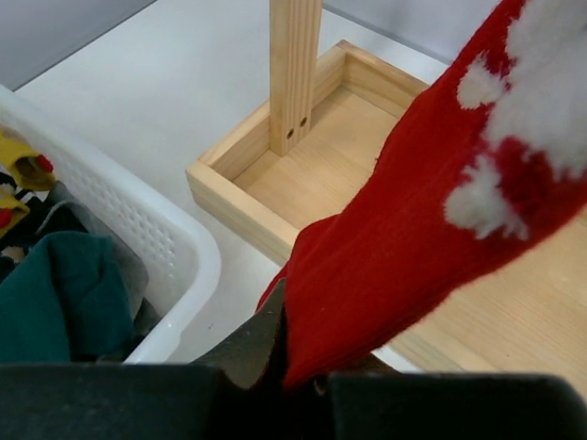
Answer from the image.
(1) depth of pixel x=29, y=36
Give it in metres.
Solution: about 0.53 m
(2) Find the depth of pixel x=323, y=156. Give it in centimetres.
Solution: about 43 cm
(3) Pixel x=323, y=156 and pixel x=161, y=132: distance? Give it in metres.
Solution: about 0.17 m
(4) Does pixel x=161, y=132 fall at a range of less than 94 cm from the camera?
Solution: yes
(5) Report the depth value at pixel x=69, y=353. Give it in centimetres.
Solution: about 24 cm
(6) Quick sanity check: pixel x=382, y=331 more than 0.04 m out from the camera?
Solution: yes
